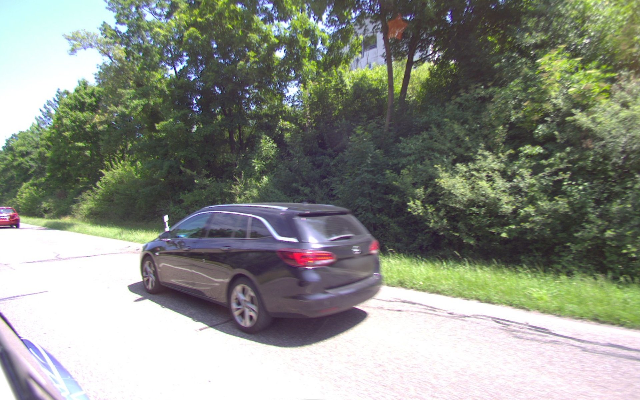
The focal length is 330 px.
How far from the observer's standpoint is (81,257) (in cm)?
1071

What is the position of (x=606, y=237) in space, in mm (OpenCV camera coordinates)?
(5497, 703, 6269)

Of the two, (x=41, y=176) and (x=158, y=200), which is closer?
(x=158, y=200)

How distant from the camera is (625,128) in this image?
6.03 meters

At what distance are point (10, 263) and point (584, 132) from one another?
1488 centimetres

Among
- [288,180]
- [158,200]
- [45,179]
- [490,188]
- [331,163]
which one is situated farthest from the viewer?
[45,179]

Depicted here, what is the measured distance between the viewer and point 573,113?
785 cm

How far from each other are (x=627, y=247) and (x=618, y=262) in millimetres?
295

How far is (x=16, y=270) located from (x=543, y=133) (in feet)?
44.2

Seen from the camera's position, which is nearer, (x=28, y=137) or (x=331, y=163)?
(x=331, y=163)

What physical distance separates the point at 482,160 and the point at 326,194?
21.1 feet

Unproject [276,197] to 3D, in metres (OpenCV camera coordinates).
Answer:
(-1.64, -0.07, 14.21)

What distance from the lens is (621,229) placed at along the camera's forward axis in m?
6.22

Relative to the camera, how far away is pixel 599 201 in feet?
20.8

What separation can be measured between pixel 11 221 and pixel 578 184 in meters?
29.3

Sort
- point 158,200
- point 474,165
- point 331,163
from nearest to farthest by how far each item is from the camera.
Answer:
point 474,165 → point 331,163 → point 158,200

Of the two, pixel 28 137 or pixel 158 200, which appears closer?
pixel 158 200

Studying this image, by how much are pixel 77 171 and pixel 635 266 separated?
46.3 metres

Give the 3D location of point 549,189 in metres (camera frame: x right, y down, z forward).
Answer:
(4.86, -0.19, 6.88)

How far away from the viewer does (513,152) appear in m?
8.00

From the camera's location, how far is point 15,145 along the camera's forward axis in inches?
2588

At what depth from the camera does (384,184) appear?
967 cm

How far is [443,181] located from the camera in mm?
8108
